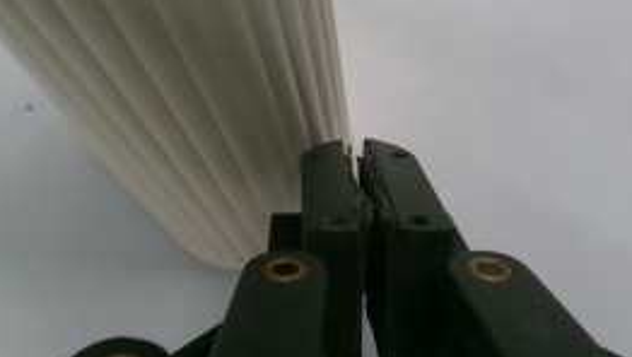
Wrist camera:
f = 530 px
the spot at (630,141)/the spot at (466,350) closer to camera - the spot at (466,350)
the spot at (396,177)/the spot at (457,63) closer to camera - the spot at (396,177)
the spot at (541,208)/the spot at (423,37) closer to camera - the spot at (541,208)
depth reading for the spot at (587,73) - 5.9 inches
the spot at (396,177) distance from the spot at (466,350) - 1.3 inches
